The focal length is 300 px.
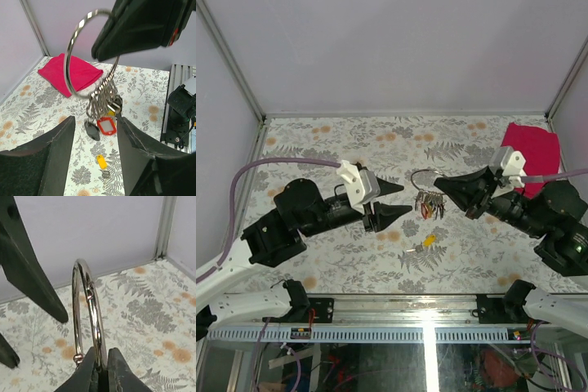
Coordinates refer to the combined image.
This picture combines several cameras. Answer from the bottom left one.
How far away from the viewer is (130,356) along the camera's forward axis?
69.1 centimetres

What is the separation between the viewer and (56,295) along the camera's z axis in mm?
207

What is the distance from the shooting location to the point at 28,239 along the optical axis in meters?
0.206

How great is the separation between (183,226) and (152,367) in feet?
1.694

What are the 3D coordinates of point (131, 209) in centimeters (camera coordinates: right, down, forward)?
(10.4, -26.1, 94.2)

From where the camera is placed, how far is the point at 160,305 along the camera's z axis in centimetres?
84.4

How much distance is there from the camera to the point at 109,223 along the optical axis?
936mm

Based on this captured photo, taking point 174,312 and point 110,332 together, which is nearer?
point 110,332

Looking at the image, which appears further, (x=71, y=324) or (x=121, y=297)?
(x=121, y=297)

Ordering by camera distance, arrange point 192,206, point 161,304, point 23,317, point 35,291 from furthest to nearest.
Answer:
point 192,206 → point 161,304 → point 23,317 → point 35,291

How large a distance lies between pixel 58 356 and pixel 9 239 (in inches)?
20.44

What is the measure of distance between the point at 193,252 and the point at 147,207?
0.208 metres

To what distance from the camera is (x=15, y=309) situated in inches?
31.89

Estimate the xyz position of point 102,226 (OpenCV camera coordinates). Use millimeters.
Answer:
(15, -203, 930)

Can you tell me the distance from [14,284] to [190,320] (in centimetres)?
65.0

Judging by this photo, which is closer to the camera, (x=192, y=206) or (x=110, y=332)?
(x=110, y=332)

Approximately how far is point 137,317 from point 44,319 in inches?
9.62

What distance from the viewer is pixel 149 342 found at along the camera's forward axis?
2.398ft

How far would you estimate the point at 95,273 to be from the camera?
1.006 meters

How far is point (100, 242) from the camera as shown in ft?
3.149

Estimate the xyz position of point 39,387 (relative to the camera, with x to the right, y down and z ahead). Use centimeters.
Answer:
(-12.3, 19.6, 61.9)

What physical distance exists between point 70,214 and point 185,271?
415 millimetres

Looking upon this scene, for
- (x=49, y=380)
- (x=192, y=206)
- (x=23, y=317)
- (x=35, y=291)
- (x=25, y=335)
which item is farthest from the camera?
(x=192, y=206)
